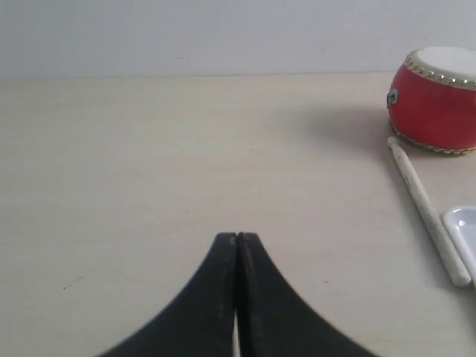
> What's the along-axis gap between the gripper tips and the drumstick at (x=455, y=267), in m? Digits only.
0.169
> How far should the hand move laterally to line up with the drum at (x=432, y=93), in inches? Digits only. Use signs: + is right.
9.0
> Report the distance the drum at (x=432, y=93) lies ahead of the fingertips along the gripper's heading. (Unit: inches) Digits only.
13.3
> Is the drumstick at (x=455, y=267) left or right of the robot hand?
right
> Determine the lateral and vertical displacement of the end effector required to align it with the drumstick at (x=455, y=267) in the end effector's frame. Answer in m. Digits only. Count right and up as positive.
0.189, -0.128
